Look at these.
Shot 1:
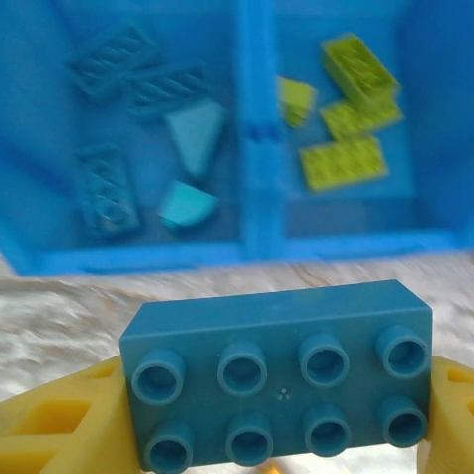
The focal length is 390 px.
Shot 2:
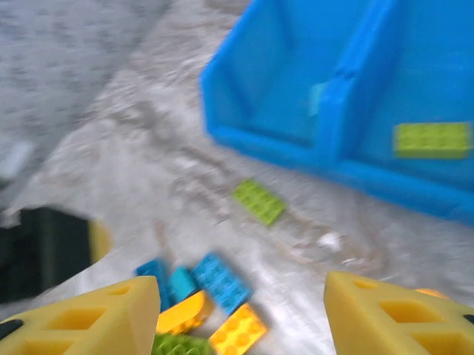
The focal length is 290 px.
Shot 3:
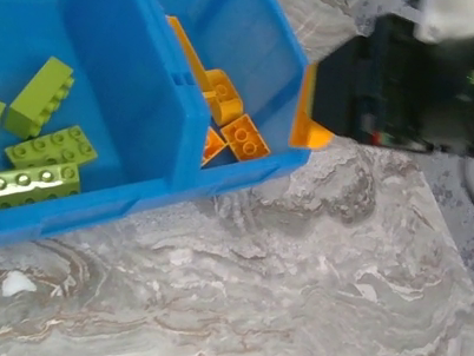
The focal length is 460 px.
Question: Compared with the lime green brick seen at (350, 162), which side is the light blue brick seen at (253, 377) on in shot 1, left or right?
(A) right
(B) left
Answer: (B) left

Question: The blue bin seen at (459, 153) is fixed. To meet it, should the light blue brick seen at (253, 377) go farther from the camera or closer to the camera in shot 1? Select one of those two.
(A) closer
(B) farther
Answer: (B) farther

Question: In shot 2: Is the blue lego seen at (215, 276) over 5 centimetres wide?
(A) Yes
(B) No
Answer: (B) No

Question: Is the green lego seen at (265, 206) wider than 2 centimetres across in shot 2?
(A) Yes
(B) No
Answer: (A) Yes

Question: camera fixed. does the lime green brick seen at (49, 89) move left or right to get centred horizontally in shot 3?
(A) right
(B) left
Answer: (A) right

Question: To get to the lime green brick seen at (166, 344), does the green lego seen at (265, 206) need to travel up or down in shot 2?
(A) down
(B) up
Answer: (A) down

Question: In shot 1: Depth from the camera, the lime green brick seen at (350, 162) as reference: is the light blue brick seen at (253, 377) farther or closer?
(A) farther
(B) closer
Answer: (B) closer

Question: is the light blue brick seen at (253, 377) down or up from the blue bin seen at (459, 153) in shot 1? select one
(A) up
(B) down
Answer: (B) down

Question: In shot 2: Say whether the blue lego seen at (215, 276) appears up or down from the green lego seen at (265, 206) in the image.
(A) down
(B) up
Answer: (A) down

